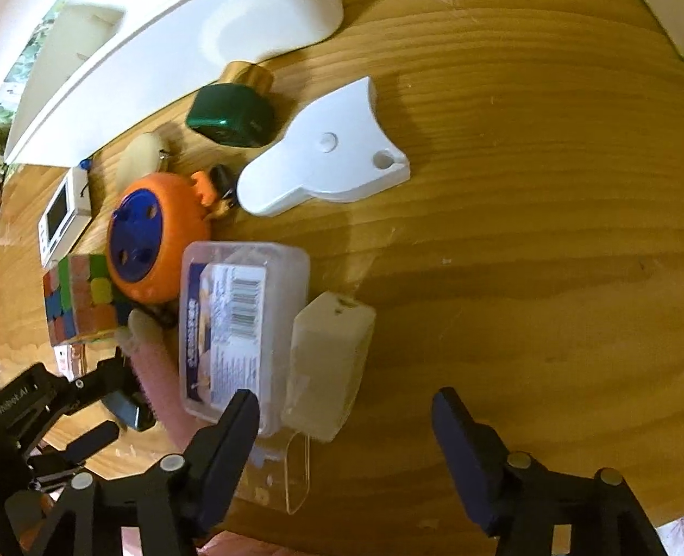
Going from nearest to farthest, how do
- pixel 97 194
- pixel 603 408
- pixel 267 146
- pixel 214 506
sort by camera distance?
pixel 214 506, pixel 603 408, pixel 267 146, pixel 97 194

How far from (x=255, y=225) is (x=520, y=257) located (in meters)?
0.133

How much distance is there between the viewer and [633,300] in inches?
4.53

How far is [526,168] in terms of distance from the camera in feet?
0.438

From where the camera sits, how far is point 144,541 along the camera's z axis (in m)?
0.042

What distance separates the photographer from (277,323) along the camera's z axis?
0.472ft

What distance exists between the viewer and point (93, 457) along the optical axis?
9.28 inches

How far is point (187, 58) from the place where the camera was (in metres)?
0.143

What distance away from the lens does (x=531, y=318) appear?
0.433 ft

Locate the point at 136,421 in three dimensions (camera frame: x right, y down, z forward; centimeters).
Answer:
(-14.6, 9.7, 18.9)

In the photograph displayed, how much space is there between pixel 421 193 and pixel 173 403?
183 mm

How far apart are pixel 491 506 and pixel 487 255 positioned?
107mm

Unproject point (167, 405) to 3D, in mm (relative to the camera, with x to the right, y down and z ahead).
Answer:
(-109, 76, 176)

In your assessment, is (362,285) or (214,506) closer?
(214,506)

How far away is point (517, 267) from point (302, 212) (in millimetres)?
106

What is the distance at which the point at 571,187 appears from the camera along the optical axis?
126 mm

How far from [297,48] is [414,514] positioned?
272 millimetres

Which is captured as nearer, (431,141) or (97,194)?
(431,141)

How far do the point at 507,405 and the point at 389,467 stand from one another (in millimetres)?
67

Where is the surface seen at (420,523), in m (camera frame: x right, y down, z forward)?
(0.043, 0.132, 0.143)

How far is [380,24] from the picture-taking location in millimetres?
156

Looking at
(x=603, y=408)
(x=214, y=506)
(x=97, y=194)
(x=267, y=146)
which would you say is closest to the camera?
(x=214, y=506)

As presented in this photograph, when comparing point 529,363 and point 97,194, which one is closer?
point 529,363
